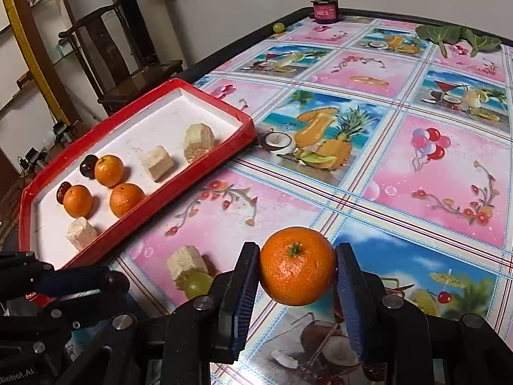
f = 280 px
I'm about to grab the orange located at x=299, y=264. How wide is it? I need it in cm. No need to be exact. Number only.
3
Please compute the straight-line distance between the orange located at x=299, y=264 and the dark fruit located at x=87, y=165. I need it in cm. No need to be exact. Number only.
31
